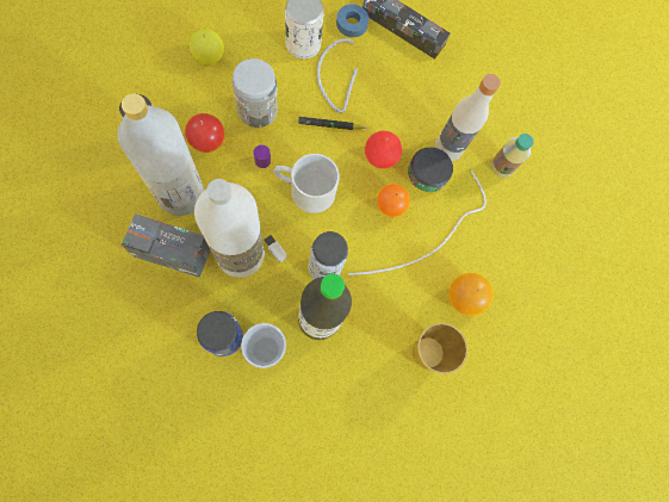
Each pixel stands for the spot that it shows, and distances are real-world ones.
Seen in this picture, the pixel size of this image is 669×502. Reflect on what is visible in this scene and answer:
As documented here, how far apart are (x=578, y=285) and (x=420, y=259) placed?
1.052ft

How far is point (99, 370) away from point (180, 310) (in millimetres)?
166

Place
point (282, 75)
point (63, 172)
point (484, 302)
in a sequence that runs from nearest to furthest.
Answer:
point (484, 302), point (63, 172), point (282, 75)

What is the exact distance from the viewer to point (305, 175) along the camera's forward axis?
1.010 m

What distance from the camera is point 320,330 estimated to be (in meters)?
0.801

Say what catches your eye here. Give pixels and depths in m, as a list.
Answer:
- jar [220,333]: 0.824 m
- cylinder [262,156]: 0.978 m
- marker [329,123]: 1.035 m
- mug [311,181]: 1.008 m

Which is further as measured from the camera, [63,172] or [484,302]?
[63,172]

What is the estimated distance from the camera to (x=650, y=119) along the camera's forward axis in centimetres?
112.3

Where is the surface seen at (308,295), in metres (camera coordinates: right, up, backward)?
(-0.038, -0.064, -0.738)

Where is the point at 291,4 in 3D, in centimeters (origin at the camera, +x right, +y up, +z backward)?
(-8.1, 46.9, -98.9)

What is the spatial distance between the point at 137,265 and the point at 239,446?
37.0cm

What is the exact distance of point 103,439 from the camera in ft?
2.797

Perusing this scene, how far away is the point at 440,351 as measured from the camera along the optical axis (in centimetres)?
93.8

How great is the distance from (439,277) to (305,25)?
54.2 centimetres

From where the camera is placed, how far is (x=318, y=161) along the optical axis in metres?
0.966

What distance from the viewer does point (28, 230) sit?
93.7cm

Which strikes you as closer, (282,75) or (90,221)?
(90,221)

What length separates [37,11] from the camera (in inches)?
41.78
